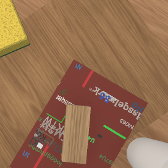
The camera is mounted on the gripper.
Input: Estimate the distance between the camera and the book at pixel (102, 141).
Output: 318 millimeters.
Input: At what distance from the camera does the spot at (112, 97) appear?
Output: 323 millimeters.
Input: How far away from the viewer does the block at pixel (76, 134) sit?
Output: 295 millimeters.
